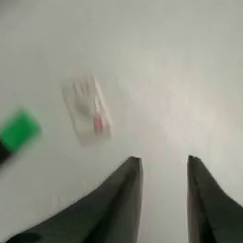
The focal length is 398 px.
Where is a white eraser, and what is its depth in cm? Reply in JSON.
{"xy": [87, 108], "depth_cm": 40.4}
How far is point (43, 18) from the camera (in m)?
0.420
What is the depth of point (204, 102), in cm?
41.2
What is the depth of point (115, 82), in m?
0.412
